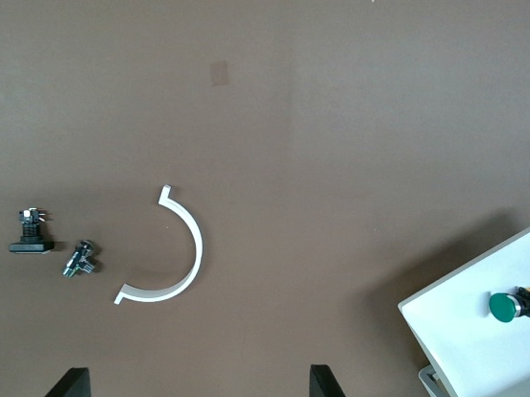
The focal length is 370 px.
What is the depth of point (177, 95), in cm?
49.9
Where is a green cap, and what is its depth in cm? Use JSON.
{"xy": [503, 304], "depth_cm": 50.0}
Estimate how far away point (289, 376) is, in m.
0.618
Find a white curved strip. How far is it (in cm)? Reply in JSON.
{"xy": [132, 292], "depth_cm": 56.3}
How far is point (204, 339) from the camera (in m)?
0.598
